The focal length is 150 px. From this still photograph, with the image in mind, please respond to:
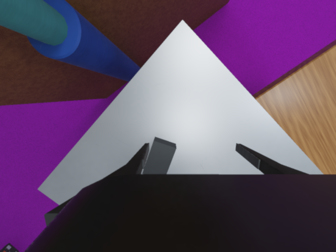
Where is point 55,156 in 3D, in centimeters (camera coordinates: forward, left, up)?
(115.5, 89.1, -23.9)

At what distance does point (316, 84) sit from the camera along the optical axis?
0.854 feet

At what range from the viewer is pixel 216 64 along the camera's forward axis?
0.253 m

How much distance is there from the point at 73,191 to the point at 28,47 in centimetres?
30.9

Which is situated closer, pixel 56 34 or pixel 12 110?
pixel 56 34

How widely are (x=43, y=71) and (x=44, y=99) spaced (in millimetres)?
166

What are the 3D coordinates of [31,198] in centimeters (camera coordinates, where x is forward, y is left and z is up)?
(124.0, 116.2, -61.3)

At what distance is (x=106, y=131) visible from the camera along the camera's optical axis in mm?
281

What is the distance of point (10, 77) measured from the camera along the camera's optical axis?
1.081 ft

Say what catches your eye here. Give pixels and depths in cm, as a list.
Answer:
- block (159, 157): 26.4 cm

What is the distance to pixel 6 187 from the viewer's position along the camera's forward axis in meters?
1.221

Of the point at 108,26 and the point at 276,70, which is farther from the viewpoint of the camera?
the point at 276,70

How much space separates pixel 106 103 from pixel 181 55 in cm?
93.9

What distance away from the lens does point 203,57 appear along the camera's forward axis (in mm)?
251

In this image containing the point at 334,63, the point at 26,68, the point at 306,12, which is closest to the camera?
the point at 334,63

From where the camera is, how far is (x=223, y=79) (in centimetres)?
25.8

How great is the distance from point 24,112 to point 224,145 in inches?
56.17

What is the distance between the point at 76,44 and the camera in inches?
9.09
